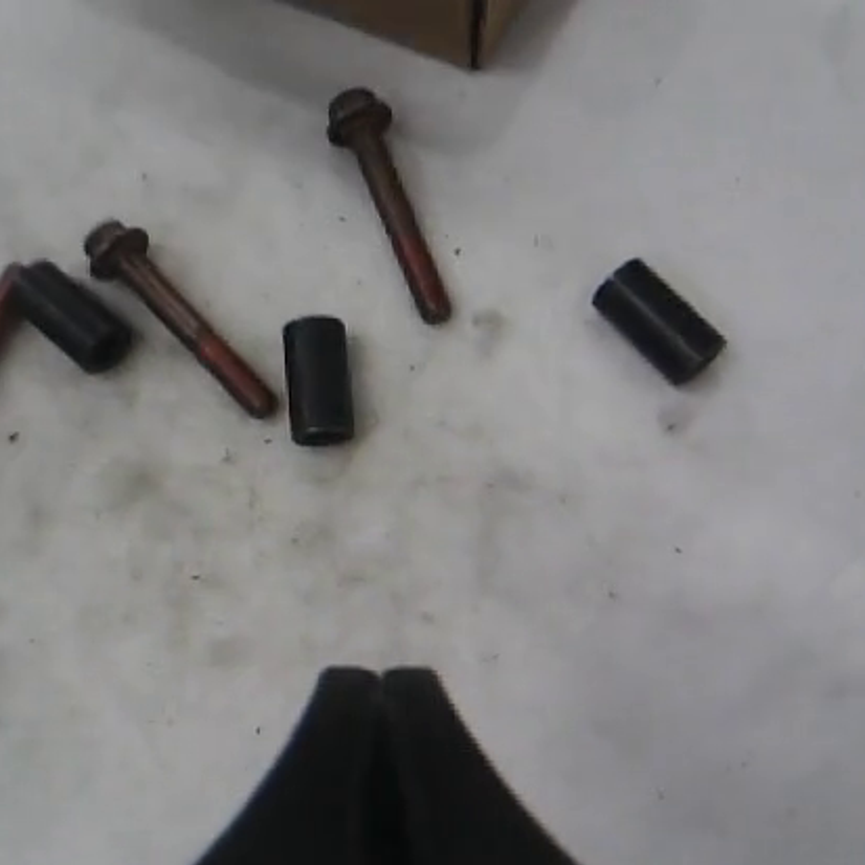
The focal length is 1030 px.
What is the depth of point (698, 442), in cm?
27.6
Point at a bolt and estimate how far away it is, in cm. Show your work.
Pixel: (361, 116)
Edge pixels: (344, 92), (452, 307)
Size in the image = sqrt((452 - 344)**2 + (307 - 92)**2) = 241 px
Physical size ~ 7.3 cm
Distance = focal length * physical size / size in the image = 1030 * 7.3 / 241 = 31.2 cm
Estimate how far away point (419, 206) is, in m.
0.306
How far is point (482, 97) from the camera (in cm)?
31.2
